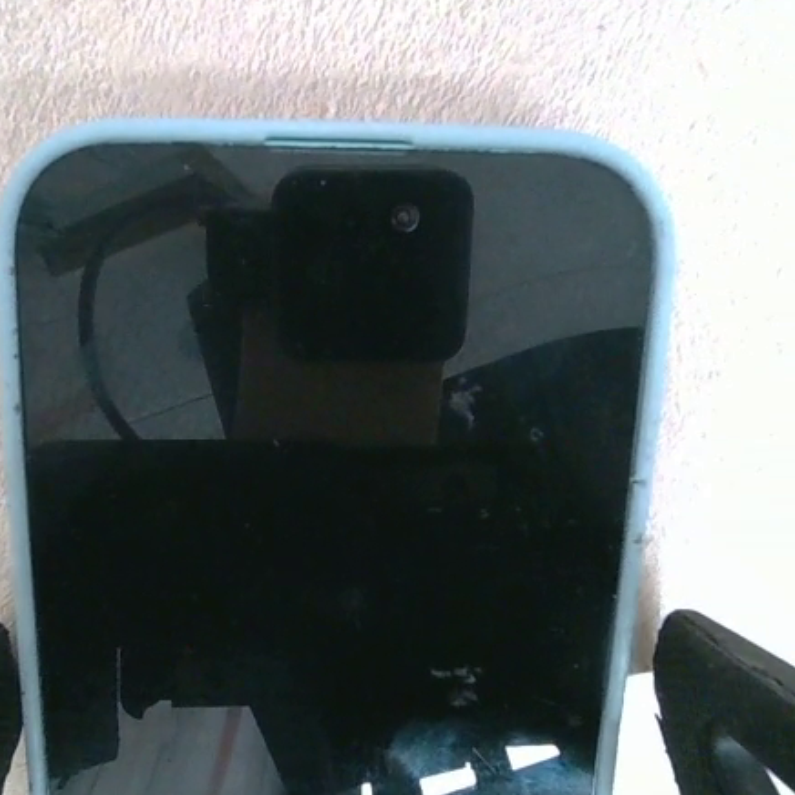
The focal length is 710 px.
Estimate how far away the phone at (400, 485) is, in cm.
8.2
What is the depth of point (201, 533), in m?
0.084
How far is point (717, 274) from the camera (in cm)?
8.8
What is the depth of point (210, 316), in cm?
7.9
